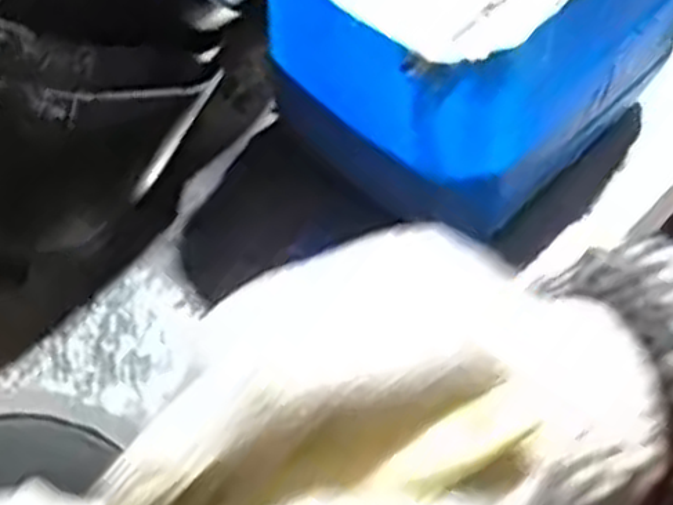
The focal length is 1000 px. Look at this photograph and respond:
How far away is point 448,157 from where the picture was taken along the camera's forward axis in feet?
1.325

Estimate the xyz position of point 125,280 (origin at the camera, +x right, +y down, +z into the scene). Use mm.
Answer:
(-97, 13, 457)

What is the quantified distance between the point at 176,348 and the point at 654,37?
256mm

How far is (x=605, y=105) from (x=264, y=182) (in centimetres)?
16.4

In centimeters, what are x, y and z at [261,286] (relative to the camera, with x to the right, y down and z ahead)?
(-1.9, 0.8, 25.3)

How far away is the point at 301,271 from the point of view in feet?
0.825

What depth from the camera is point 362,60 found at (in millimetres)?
387

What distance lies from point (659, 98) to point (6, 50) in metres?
0.473

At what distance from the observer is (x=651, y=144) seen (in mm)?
737

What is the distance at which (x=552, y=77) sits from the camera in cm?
40.1

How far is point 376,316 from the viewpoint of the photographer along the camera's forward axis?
25.3 cm

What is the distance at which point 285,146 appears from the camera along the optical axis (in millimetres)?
497

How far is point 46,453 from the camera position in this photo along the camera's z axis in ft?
1.067

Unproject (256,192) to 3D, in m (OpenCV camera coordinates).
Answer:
(-0.039, -0.029, 0.481)

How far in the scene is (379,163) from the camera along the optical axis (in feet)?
1.451

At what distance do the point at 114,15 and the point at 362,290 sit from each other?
226mm

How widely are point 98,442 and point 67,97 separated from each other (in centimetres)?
13.7
